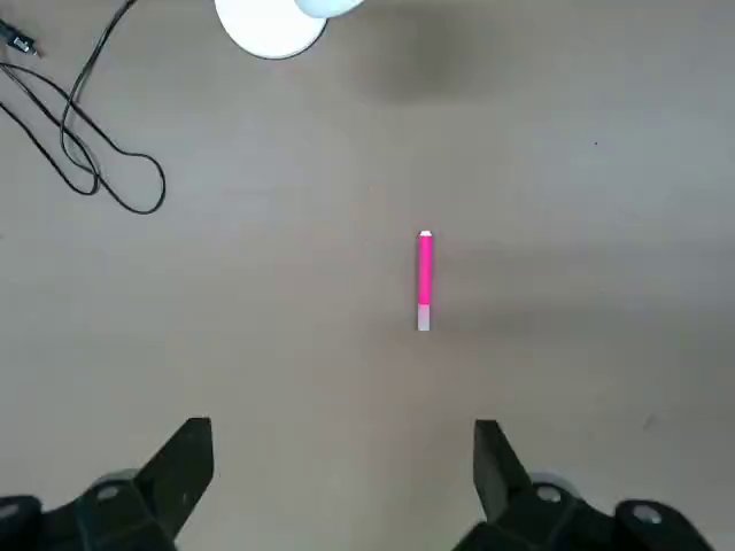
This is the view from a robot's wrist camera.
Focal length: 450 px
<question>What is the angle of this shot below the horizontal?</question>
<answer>Around 82°.</answer>
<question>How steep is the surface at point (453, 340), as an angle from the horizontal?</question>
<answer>Around 0°.</answer>
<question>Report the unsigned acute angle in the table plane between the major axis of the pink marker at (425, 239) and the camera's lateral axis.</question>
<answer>Around 89°.</answer>
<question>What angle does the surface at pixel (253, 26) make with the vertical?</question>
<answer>Around 85°.</answer>
